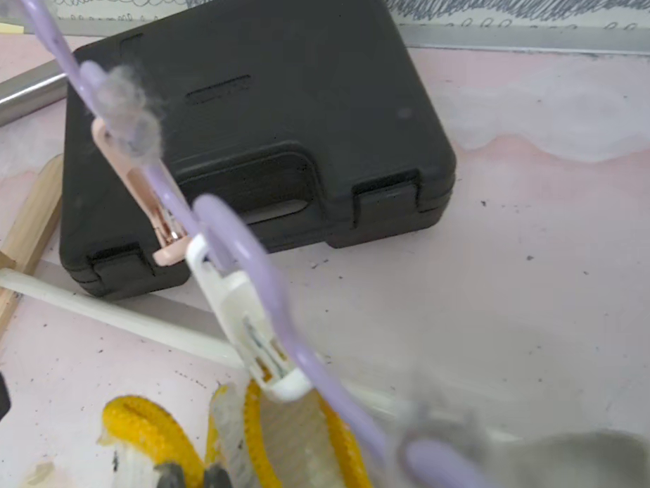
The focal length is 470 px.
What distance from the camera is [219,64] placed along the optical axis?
306 millimetres

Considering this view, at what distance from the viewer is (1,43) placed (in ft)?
1.432

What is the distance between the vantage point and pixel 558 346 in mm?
292

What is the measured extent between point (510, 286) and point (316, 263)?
10.6cm

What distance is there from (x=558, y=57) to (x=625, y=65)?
1.39 inches

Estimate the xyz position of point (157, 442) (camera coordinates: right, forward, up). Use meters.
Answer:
(-0.035, 0.094, -0.039)

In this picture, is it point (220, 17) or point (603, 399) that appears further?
point (220, 17)

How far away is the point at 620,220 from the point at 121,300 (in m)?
0.299

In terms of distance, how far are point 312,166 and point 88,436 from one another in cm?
20.5

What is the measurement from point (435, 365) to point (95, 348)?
0.682 feet

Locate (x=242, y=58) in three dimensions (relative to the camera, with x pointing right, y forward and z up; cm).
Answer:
(-5.5, 30.7, 11.4)

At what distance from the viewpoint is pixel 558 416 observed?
10.92 inches

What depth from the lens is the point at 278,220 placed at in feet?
0.923

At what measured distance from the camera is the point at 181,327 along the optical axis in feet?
0.974

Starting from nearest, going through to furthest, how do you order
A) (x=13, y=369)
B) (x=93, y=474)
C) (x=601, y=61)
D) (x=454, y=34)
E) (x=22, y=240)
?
(x=93, y=474)
(x=13, y=369)
(x=22, y=240)
(x=601, y=61)
(x=454, y=34)

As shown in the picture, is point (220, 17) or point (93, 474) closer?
point (93, 474)

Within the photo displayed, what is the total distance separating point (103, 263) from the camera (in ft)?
0.841

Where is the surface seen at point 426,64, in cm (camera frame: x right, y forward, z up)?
(6.8, 38.0, 12.3)

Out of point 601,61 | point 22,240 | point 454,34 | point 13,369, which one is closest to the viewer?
point 13,369

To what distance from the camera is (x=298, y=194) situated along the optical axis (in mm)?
312

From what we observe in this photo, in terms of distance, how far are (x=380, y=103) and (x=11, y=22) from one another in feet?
1.517

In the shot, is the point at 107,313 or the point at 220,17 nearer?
the point at 107,313

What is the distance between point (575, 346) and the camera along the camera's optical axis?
0.292m
